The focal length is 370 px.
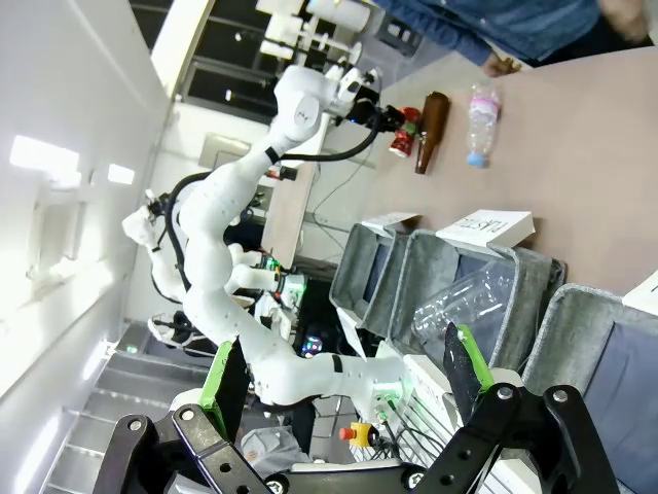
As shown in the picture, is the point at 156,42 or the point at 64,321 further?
the point at 156,42

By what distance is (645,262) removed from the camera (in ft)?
1.006

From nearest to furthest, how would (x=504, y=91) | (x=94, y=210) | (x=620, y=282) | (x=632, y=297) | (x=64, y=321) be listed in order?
(x=632, y=297)
(x=620, y=282)
(x=504, y=91)
(x=64, y=321)
(x=94, y=210)

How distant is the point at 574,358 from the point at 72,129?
316.4 centimetres

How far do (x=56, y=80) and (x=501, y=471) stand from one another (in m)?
2.835

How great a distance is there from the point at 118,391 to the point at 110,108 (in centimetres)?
311.5

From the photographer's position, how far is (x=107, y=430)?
123.30 inches

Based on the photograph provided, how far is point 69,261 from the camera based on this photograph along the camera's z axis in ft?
8.927

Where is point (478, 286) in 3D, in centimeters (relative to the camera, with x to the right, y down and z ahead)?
(21.8, 4.9, 53.3)

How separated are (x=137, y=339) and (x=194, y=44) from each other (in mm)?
4509

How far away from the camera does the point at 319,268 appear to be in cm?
202.0

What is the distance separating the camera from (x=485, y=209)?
54.5cm

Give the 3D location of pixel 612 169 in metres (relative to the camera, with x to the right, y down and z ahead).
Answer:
(0.345, -0.105, 0.364)

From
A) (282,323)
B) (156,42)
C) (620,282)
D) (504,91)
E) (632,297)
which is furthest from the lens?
(156,42)

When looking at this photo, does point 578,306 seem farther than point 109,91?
No

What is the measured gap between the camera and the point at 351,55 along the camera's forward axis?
14.190 ft

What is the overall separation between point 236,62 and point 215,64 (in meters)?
0.345

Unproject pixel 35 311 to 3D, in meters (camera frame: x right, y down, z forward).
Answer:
(-2.166, 0.415, 2.070)

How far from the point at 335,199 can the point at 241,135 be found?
4036 millimetres

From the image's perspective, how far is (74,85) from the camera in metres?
2.063

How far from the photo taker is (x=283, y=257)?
2055mm

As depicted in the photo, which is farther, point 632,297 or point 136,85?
point 136,85

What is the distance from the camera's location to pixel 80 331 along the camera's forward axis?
3.199m
